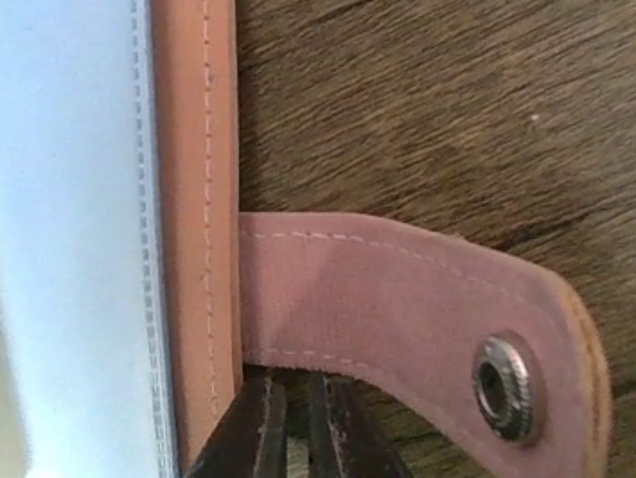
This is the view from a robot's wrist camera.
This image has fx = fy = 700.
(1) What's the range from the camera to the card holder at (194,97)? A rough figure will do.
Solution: ~88mm
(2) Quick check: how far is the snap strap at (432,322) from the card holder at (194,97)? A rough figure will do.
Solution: ~40mm
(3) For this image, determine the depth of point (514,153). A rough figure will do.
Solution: ~88mm
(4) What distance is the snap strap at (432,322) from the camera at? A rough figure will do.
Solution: ~84mm
